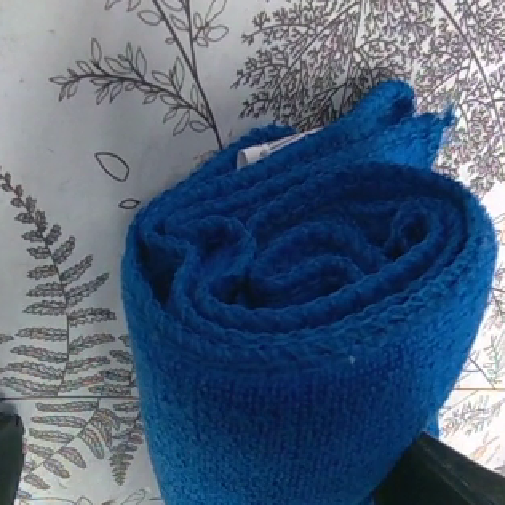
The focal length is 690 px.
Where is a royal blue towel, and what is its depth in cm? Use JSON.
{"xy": [310, 258], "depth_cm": 12.9}
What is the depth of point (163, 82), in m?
0.124
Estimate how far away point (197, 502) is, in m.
0.135
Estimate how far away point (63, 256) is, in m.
0.133
